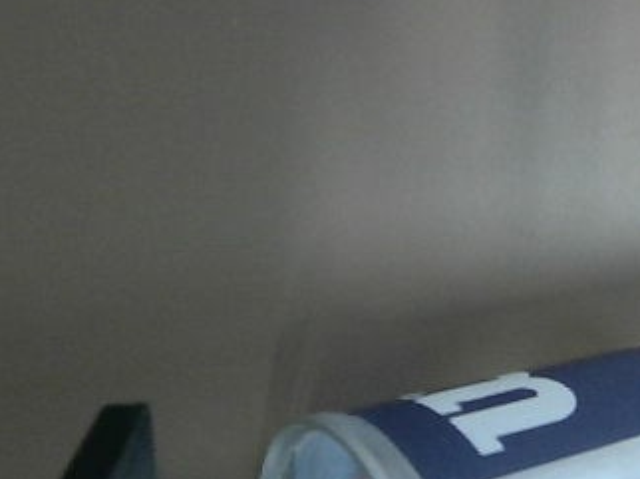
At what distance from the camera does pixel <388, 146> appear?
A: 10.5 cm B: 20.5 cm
B
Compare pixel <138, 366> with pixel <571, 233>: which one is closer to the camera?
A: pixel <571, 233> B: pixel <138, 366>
B
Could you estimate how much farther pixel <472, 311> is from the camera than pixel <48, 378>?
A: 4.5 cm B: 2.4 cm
A
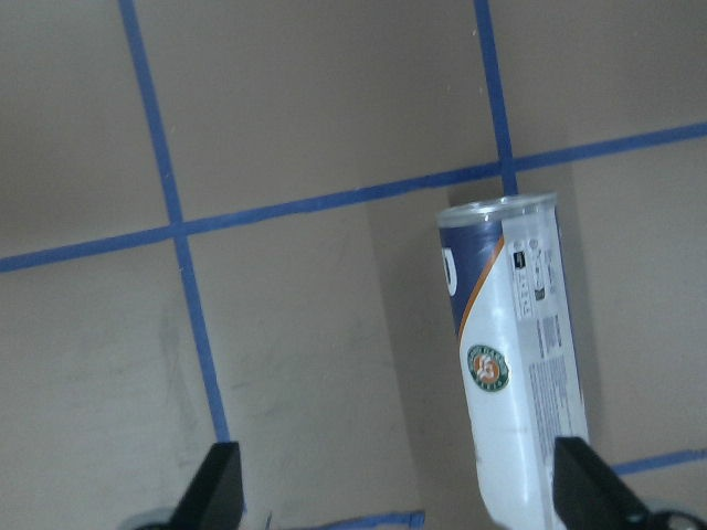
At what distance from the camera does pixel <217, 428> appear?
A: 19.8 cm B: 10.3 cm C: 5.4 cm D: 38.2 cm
D
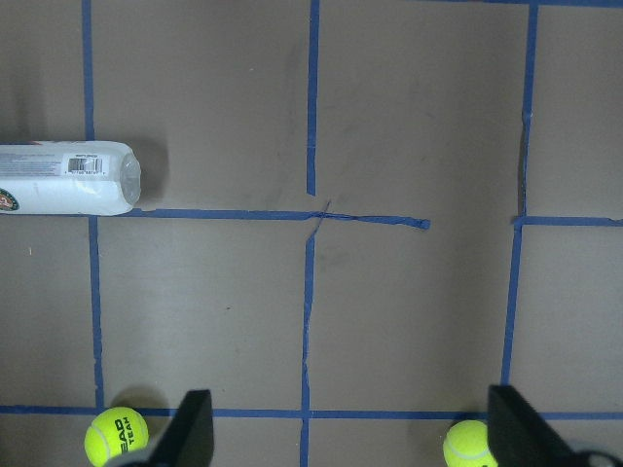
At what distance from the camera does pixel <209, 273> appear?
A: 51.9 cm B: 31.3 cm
A
